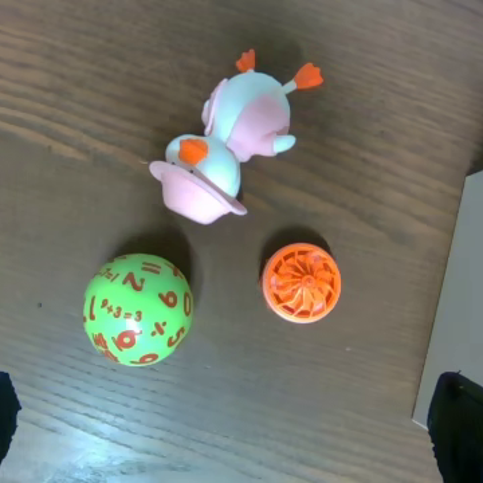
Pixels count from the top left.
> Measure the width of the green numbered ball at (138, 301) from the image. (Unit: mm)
~58 mm
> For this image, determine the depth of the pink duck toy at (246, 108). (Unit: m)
~0.27 m
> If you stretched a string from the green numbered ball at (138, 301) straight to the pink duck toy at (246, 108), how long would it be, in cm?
~13 cm
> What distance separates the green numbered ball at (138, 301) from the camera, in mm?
~231 mm
